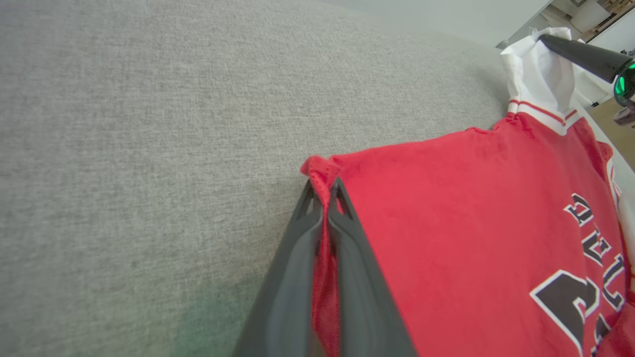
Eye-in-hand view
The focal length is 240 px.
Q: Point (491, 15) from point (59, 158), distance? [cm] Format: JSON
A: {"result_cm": 106.4}
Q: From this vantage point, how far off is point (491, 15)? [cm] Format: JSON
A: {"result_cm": 75.7}
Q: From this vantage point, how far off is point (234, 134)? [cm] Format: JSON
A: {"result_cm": 11.9}
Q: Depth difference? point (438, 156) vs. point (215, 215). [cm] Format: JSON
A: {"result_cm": 6.3}
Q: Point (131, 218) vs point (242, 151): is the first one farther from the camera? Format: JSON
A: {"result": false}
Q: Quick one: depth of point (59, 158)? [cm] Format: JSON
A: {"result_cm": 8.9}
